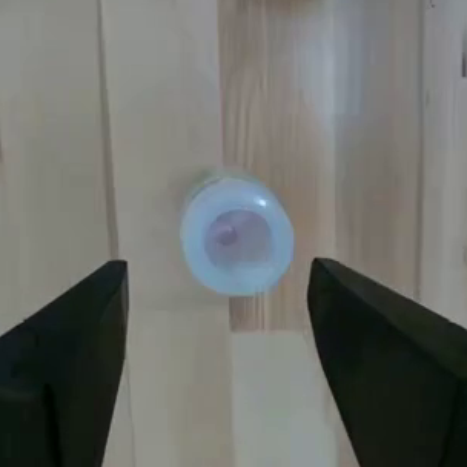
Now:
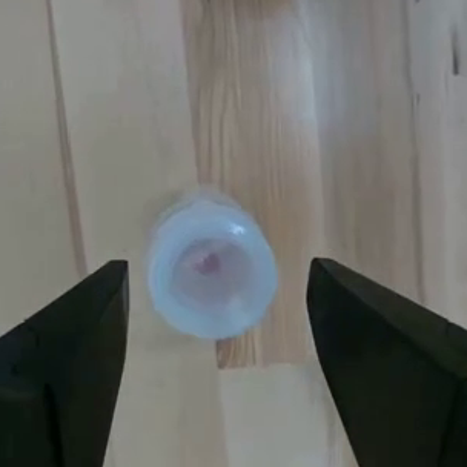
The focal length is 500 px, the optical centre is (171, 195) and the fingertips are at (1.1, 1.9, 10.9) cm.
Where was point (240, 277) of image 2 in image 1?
[262, 245]
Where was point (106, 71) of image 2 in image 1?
[147, 58]
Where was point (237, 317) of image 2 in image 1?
[254, 278]
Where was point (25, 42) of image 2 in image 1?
[74, 28]
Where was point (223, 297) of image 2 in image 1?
[244, 262]
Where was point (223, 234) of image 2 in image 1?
[249, 206]
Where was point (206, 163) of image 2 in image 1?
[232, 146]
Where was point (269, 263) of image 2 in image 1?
[287, 233]
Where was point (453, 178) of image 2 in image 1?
[455, 172]
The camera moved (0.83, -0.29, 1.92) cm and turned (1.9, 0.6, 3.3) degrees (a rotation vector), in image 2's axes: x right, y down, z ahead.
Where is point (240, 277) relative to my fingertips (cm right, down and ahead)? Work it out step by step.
In image 1: (262, 245)
Lens distortion: small
Corrected for the turn = (262, 245) rotated by (-1.9, -0.6, -3.3) degrees = (260, 256)
Shift in y = 256 - 277 = -21 px
Pixels from centre = 256 - 195 = 61 px
Depth = (focal length * move down - pixels from centre * move ahead) / shift = (500 * (-0.29) - 61 * 1.92) / (-21) = (-145 - 117.12) / (-21) = -262.12 / (-21) = 12.5 cm
Right of the camera = (x - centre x) * depth / focal length = (240 - 171) * 12.5 / 500 = 1.7 cm
Down from the camera = (y - centre y) * depth / focal length = (277 - 195) * 12.5 / 500 = 2.0 cm
Offset = (right, down, depth) - fingertips = (1.7, 2.0, 12.5) - (1.1, 1.9, 10.9) = (0.6, 0.1, 1.6) cm
Between the fingers? maybe
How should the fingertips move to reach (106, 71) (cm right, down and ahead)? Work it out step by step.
In image 1: (147, 58)
Lens distortion: small
Corrected for the turn = (147, 58) rotated by (-1.9, -0.6, -3.3) degrees = (135, 77)
Shift in x = 135 - 106 = 29 px
Pixels from centre = 135 - 171 = -36 px
Depth = (focal length * move right - pixels from centre * move ahead) / shift = (500 * 0.83 - (-36) * 1.92) / 29 = (415 - (-69.12)) / 29 = 484.12 / 29 = 16.7 cm
Right of the camera = (x - centre x) * depth / focal length = (106 - 171) * 16.7 / 500 = -2.2 cm
Down from the camera = (y - centre y) * depth / focal length = (71 - 195) * 16.7 / 500 = -4.1 cm
Offset = (right, down, depth) - fingertips = (-2.2, -4.1, 16.7) - (1.1, 1.9, 10.9) = (-3.3, -6.0, 5.8) cm
Between the fingers? no
